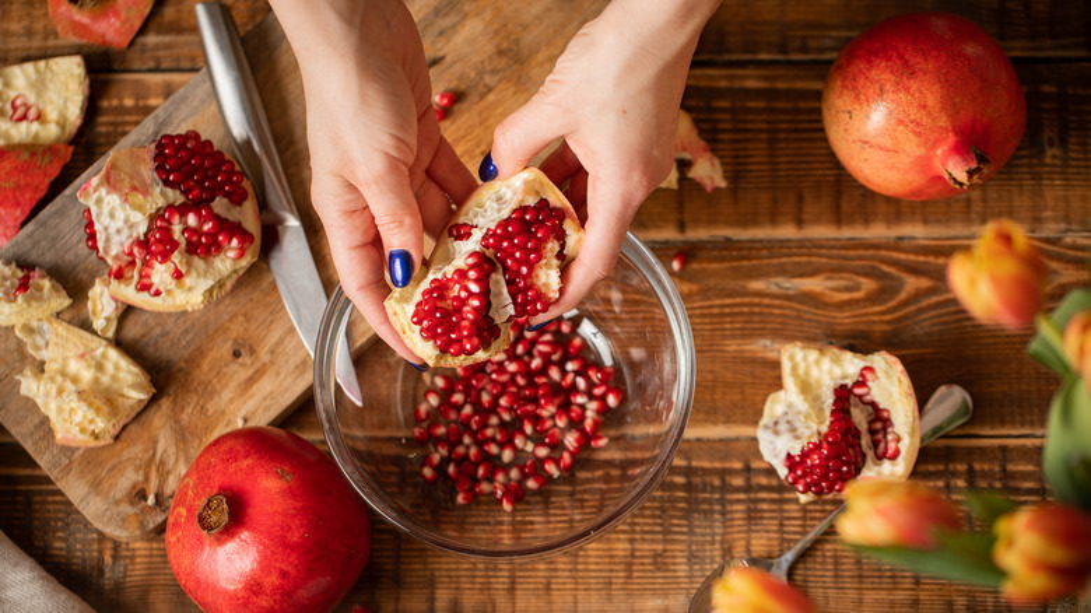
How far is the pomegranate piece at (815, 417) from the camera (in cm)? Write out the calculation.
Opposite edges: (757, 425), (920, 424)
Actual span ≈ 8.4 cm
Span in pixels = √((920 − 757)² + (425 − 424)²) = 163 px
Focal length ≈ 1800 px
Distance from the camera = focal length × actual span / span in pixels = 1800 × 8.4 / 163 = 92.8 cm
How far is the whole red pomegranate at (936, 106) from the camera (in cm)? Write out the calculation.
Opposite edges: (820, 106), (1026, 106)
Actual span ≈ 10.3 cm
Span in pixels = 1026 − 820 = 206 px
Distance from the camera = focal length × actual span / span in pixels = 1800 × 10.3 / 206 = 90.0 cm
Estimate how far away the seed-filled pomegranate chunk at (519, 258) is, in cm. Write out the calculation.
Opposite edges: (522, 205), (522, 317)
Actual span ≈ 5.4 cm
Span in pixels = 317 − 205 = 112 px
Distance from the camera = focal length × actual span / span in pixels = 1800 × 5.4 / 112 = 86.8 cm
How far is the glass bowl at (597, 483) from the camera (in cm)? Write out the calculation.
Opposite edges: (314, 388), (695, 388)
Actual span ≈ 19.9 cm
Span in pixels = 695 − 314 = 381 px
Distance from the camera = focal length × actual span / span in pixels = 1800 × 19.9 / 381 = 94.0 cm
